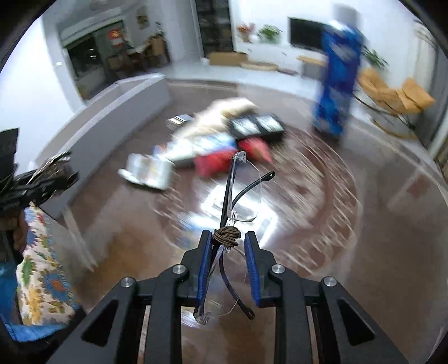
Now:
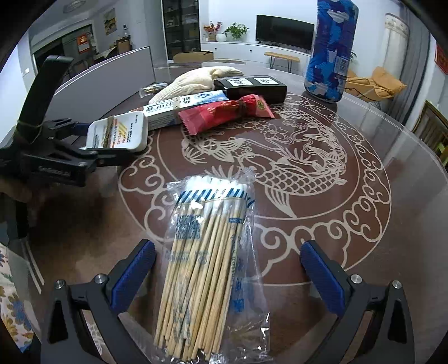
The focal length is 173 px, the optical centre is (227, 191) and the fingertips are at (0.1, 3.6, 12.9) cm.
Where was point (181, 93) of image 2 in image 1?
[198, 134]
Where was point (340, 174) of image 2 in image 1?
[309, 219]
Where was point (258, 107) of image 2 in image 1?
[257, 154]
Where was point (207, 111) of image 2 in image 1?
[215, 159]
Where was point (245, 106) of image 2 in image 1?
[246, 153]
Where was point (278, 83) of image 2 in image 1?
[280, 126]
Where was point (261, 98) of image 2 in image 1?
[262, 144]
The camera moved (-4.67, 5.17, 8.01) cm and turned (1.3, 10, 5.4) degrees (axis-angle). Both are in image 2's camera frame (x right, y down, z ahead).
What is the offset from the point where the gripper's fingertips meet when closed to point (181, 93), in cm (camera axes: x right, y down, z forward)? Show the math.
In image 1: (198, 134)
Lens distortion: too large to triangulate
Depth ≈ 20.8 cm
Right of the camera ≈ -6.4 cm
Down from the camera ≈ -13.7 cm
Offset = (right, down, depth) - fingertips = (-6.4, -13.7, 20.8) - (0.1, 3.6, 12.9) = (-6.5, -17.3, 7.9) cm
Would the fingertips close on that exact spot? no
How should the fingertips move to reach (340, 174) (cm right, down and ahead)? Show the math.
In image 1: (309, 219)
Lens distortion: too large to triangulate
Depth ≈ 15.7 cm
Right of the camera ≈ 12.1 cm
Down from the camera ≈ -1.8 cm
Offset = (right, down, depth) - fingertips = (12.1, -1.8, 15.7) - (0.1, 3.6, 12.9) = (12.0, -5.4, 2.8) cm
Would the fingertips close on that exact spot? no
